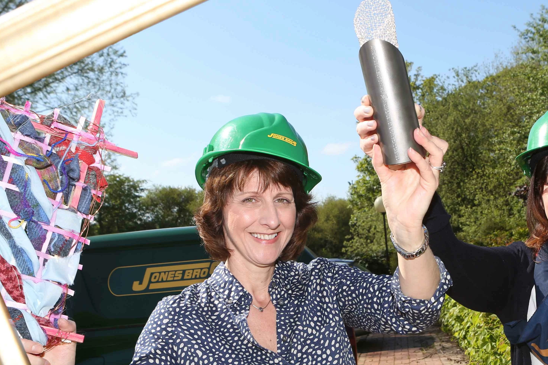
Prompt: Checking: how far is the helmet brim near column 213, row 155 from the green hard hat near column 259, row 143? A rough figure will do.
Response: about 0.1 meters

